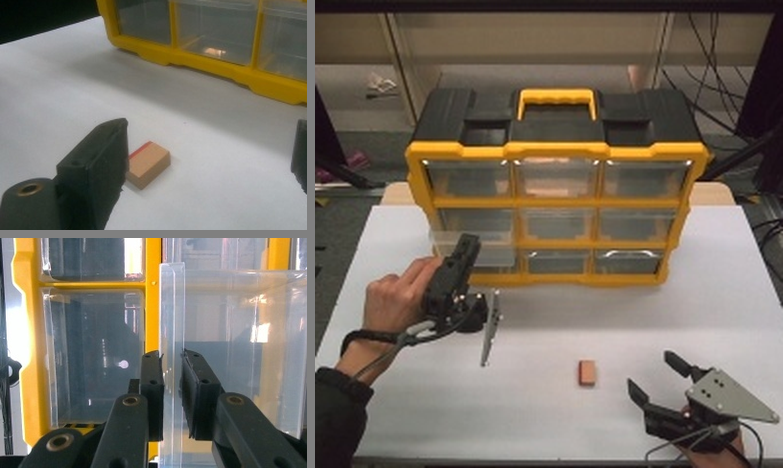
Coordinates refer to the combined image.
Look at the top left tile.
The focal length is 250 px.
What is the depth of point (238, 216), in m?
0.172
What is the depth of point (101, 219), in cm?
7.1
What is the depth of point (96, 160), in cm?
6.8
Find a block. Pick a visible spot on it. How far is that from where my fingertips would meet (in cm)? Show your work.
Where the fingertips would meet: at (207, 131), depth ≈ 11.2 cm
Block: at (147, 164), depth ≈ 19.2 cm
Forward = object depth - fingertip depth = 19.2 - 11.2 = 8.0 cm
Right of the fingertips ≈ -4.0 cm
Down from the fingertips ≈ 3.0 cm
Distance = √(forward² + right² + down²) = √(8.0² + (-4.0)² + 3.0²) = 9.4 cm
